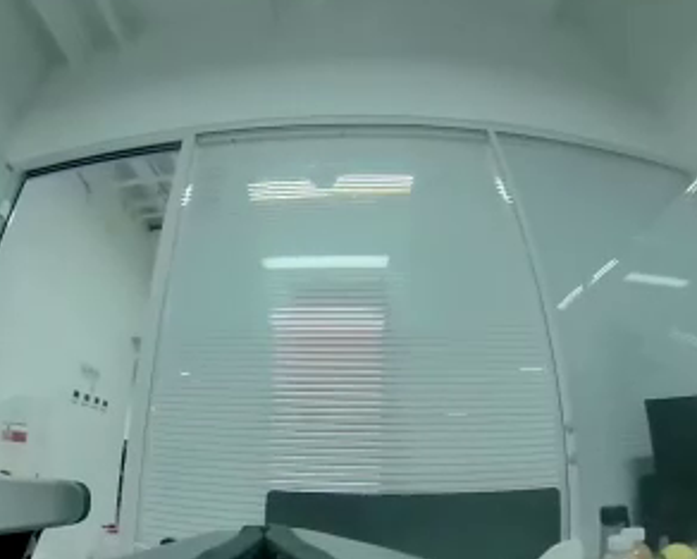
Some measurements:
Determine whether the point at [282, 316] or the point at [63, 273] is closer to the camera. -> The point at [282, 316]
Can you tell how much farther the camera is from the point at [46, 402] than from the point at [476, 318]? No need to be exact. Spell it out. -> Twenty-nine centimetres
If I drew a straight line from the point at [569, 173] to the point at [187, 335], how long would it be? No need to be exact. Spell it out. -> One hundred seventy-one centimetres
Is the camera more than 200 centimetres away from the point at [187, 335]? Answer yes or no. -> No
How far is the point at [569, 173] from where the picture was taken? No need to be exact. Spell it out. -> One hundred fifty-seven centimetres
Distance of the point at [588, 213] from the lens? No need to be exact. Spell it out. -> One hundred forty-six centimetres
